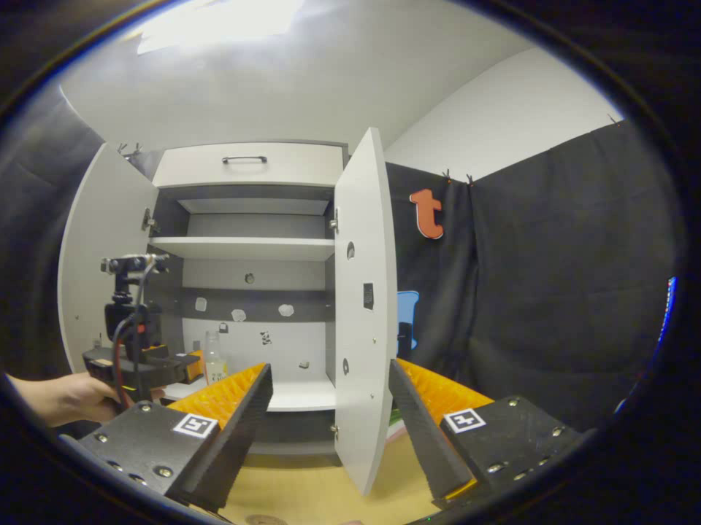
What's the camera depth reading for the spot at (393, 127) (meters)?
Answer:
2.122
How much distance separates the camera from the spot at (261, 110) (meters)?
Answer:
1.660
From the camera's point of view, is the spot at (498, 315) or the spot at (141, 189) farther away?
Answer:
spot at (498, 315)
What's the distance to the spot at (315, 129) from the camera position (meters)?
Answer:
2.082
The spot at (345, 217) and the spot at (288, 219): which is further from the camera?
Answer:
spot at (288, 219)
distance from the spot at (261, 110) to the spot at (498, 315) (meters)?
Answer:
2.566
